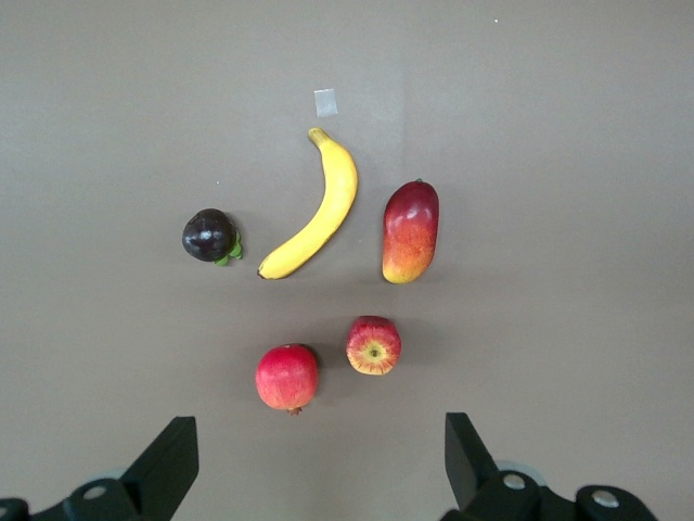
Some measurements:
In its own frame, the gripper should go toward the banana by 6.1 cm left and 4.4 cm up.
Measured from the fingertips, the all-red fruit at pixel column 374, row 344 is 32.4 cm away.
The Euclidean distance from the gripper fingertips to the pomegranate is 34.2 cm.
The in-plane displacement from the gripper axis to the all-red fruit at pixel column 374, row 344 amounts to 3.8 cm right and 5.7 cm down.
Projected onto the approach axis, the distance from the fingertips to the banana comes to 33.7 cm.
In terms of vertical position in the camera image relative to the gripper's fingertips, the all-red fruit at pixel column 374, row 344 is further up.
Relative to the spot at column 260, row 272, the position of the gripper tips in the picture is lower.
